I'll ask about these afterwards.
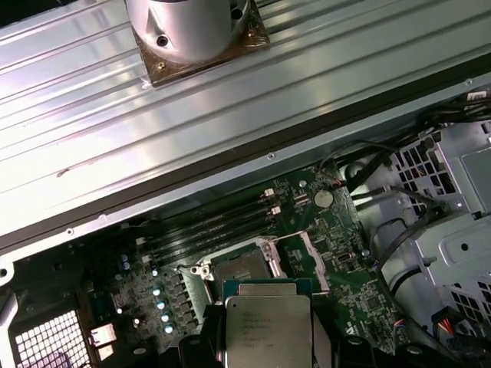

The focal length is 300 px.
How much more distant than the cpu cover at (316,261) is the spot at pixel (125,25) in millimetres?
About 77 millimetres.

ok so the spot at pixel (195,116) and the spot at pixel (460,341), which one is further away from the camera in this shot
The spot at pixel (195,116).

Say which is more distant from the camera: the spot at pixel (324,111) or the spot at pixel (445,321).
The spot at pixel (324,111).

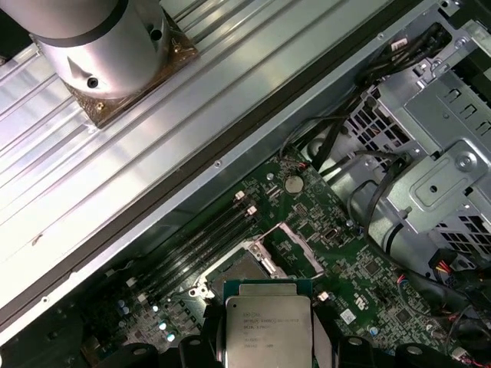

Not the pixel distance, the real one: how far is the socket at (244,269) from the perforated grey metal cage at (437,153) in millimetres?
About 216 millimetres.

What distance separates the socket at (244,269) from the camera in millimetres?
About 328 millimetres.

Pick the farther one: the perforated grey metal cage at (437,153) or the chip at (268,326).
The perforated grey metal cage.

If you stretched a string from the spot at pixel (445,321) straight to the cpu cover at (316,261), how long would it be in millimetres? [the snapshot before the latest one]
About 129 millimetres.

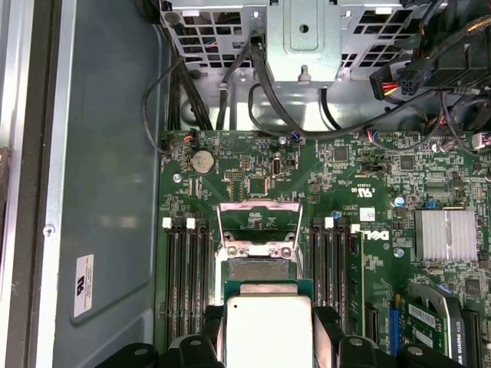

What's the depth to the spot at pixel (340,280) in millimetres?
About 258 millimetres.

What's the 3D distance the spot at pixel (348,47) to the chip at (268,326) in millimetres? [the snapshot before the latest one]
About 177 millimetres.

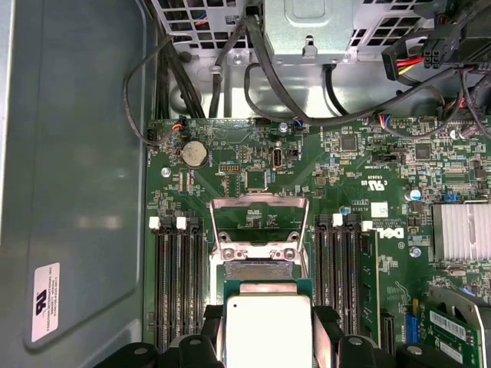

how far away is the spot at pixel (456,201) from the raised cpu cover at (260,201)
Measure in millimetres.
About 152 millimetres.

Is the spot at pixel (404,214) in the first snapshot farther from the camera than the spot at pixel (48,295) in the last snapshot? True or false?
True.

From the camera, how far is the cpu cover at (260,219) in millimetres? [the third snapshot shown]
About 268 millimetres.

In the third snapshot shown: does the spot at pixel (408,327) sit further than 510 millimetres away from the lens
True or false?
False.

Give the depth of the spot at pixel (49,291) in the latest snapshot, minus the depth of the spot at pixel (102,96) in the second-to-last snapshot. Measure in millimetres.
-39 millimetres.

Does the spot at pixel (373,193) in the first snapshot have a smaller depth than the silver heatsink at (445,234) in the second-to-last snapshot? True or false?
False.

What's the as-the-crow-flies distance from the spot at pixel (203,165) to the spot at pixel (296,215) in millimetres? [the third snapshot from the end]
About 171 millimetres.

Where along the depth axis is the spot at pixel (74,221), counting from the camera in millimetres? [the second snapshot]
About 371 millimetres.

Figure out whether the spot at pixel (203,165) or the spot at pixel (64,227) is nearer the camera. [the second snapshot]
The spot at pixel (203,165).

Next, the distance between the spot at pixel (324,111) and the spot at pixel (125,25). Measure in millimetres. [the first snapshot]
About 286 millimetres.

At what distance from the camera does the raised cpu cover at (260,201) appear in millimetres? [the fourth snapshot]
About 239 millimetres.

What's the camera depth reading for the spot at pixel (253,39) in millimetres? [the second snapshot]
About 387 millimetres.

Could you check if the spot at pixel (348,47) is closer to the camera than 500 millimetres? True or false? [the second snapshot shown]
True.

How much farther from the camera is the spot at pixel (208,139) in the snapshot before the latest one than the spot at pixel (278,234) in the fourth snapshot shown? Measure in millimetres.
40 millimetres.

